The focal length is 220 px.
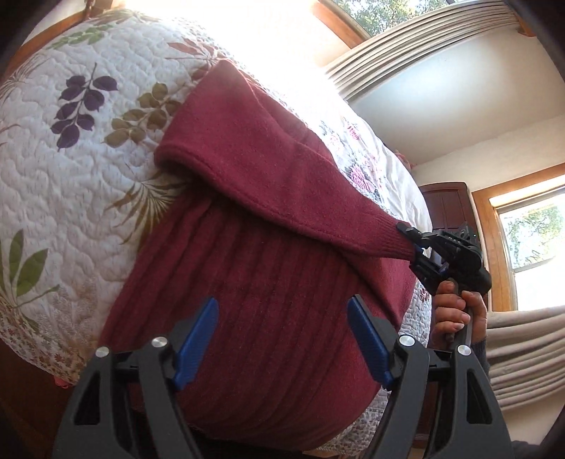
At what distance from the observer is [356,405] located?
0.834 ft

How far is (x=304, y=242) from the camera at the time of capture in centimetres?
22.6

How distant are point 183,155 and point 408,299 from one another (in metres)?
0.44

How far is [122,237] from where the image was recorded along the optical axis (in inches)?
5.42

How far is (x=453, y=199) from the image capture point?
4.019 ft

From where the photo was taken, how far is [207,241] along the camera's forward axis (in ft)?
0.56

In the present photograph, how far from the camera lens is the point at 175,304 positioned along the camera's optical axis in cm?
14.5

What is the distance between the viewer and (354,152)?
0.86 m

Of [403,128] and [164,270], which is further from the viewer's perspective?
[403,128]

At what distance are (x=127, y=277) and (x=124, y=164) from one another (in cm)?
9.5

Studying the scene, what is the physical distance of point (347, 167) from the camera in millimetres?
783

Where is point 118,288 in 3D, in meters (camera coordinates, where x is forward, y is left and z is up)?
(0.132, 0.130, -0.037)

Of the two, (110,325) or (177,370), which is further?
(110,325)

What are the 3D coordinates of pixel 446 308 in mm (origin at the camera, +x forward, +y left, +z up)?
(213, -212, -87)

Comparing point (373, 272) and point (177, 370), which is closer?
point (177, 370)

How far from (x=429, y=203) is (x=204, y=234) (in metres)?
1.66

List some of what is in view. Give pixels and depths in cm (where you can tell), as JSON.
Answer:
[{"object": "dark red sweater", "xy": [268, 275], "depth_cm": 19.5}, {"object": "floral quilt", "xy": [71, 170]}]

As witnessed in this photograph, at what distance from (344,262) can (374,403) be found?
46.0 centimetres
